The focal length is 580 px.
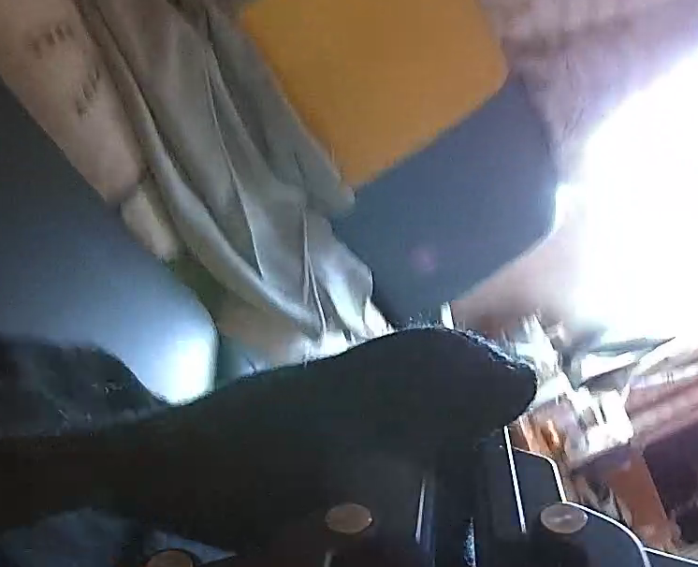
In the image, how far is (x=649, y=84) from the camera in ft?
3.204

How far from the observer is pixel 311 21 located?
0.848 metres

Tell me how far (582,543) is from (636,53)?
3.690 feet

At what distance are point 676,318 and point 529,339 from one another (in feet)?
1.895

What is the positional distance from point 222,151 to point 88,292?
1.336 ft

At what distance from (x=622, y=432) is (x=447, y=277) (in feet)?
2.962

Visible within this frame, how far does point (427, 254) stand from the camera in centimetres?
114.8

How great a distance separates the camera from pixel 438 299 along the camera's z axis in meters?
1.221

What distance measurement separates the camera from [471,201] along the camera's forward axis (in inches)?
43.81

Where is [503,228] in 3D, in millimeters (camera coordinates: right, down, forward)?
(322, -114, 1174)

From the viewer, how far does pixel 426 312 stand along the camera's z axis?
1225 mm

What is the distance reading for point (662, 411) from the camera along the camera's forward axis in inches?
68.99

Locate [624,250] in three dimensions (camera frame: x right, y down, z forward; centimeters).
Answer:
(78.7, -9.1, 152.4)

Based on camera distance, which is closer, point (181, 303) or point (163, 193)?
point (181, 303)

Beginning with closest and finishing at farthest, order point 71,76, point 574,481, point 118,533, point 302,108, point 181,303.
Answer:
1. point 118,533
2. point 181,303
3. point 71,76
4. point 302,108
5. point 574,481

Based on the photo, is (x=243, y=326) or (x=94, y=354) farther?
(x=243, y=326)

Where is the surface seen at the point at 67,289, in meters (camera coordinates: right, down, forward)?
(-0.194, 0.006, 0.364)

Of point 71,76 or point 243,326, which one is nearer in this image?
point 71,76

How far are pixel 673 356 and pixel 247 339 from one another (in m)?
1.491

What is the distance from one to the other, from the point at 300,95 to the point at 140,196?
0.364 meters

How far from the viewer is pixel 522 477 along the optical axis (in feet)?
0.297

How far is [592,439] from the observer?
5.387ft

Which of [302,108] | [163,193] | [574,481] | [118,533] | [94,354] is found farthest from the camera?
[574,481]
